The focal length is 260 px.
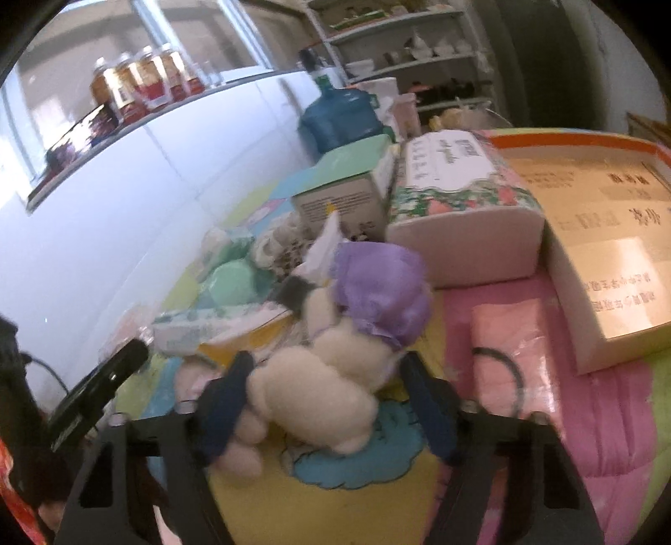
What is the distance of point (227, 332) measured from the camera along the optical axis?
126 mm

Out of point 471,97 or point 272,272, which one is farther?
point 471,97

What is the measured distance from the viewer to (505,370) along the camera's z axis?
0.086 meters

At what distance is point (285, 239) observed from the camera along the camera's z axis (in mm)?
230

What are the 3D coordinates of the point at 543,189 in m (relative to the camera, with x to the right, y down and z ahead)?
(0.185, -0.085, 0.155)

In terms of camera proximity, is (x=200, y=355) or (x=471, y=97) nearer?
(x=200, y=355)

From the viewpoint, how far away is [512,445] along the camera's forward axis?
0.051 meters

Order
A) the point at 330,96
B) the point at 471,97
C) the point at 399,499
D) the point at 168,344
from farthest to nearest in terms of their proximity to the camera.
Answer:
1. the point at 471,97
2. the point at 330,96
3. the point at 168,344
4. the point at 399,499

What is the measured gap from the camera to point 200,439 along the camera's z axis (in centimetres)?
6.0

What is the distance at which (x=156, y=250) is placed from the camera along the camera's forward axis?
0.347m

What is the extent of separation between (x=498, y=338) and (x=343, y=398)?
7.4 cm

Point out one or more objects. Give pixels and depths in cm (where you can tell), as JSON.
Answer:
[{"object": "flowered tissue pack", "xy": [461, 210], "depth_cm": 10.4}, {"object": "green-topped box", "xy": [348, 188], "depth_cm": 15.8}, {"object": "flat pink packet", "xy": [511, 335], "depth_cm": 9.4}, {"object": "flat cardboard box", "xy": [608, 235]}]

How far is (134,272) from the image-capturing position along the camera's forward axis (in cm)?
31.0

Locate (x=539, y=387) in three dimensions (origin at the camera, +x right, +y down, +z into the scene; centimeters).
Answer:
(8.4, 4.0, 7.2)

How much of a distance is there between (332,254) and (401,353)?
0.210 ft

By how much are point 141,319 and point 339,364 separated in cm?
16.5

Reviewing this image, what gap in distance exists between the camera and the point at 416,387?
0.089 meters

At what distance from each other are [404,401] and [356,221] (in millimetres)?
120
